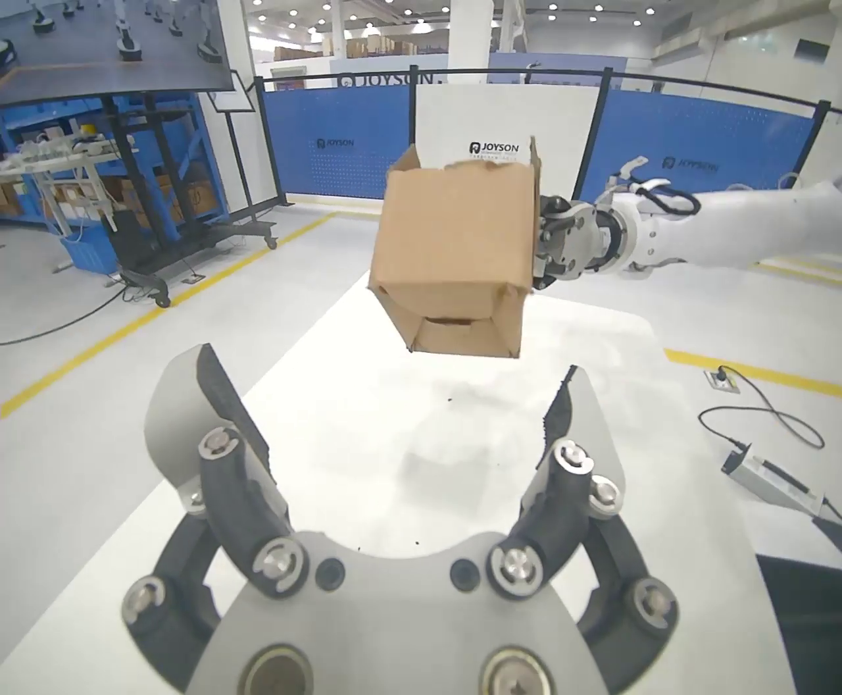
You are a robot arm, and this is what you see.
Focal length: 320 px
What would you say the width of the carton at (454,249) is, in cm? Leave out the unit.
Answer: 7.7
